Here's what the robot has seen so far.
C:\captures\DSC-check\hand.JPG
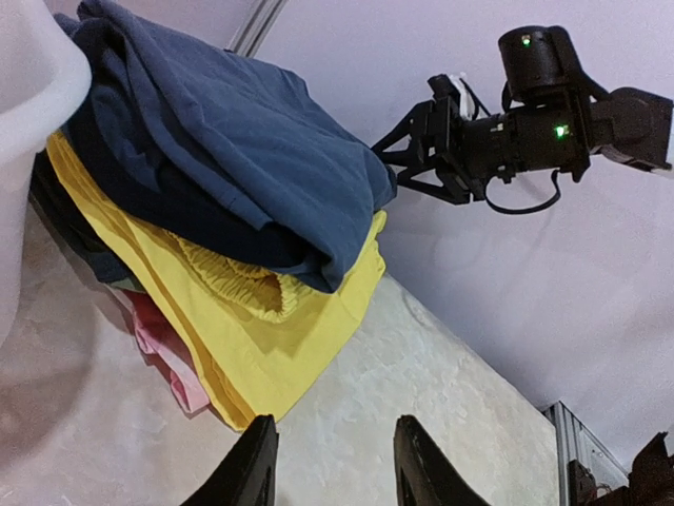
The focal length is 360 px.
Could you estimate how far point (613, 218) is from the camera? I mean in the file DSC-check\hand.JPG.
14.1 inches
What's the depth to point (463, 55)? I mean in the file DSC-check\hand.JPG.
14.9 inches
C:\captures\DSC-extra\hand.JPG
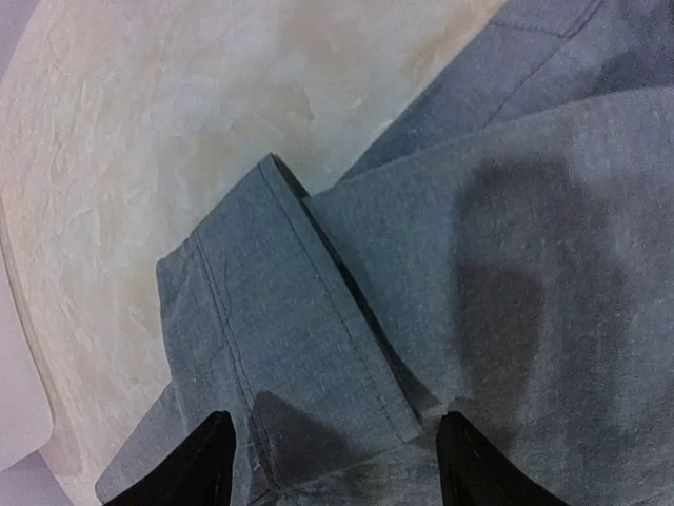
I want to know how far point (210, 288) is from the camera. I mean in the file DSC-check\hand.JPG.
6.6 inches
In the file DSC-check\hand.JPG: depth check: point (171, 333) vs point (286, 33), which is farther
point (286, 33)
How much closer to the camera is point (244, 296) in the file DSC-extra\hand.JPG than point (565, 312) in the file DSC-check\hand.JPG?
11.5 inches
